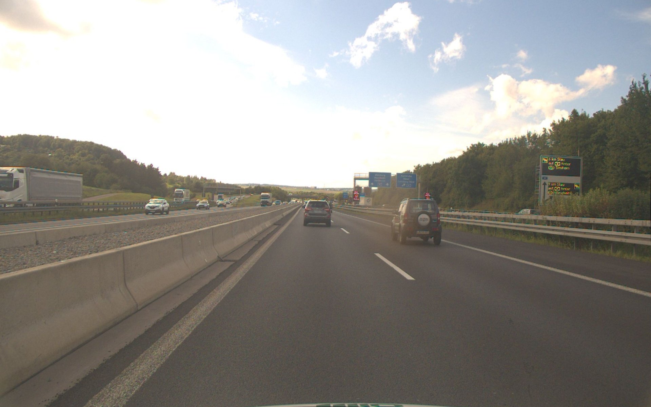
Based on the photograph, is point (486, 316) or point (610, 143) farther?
point (610, 143)

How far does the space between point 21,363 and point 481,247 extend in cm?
1746

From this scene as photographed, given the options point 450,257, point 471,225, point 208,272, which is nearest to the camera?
point 208,272

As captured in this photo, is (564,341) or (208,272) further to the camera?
(208,272)

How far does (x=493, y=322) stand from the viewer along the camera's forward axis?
7282mm

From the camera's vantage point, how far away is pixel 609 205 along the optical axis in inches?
804

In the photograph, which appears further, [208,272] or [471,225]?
[471,225]

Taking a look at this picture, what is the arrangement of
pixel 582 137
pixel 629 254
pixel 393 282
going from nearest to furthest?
1. pixel 393 282
2. pixel 629 254
3. pixel 582 137

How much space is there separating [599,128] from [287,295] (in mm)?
67465

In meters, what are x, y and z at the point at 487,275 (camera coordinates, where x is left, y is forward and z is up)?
(-3.45, 12.10, -1.59)

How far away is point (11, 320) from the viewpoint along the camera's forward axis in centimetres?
473

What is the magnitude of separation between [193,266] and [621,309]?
26.3 feet

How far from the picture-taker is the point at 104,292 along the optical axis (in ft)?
22.8

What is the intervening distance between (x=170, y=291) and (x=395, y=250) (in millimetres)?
10326

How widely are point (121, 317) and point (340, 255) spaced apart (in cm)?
1011

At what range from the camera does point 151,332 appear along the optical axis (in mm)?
6616

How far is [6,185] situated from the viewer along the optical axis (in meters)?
50.6

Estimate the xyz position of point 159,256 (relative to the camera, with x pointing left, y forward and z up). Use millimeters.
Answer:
(2935, 9405, -922)

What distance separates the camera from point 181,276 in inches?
409

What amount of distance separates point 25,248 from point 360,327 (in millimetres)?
6454

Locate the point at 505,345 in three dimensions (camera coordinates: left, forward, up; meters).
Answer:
(-1.93, 6.06, -1.53)

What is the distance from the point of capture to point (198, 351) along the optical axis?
5.78 m

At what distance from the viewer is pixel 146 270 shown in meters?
8.63
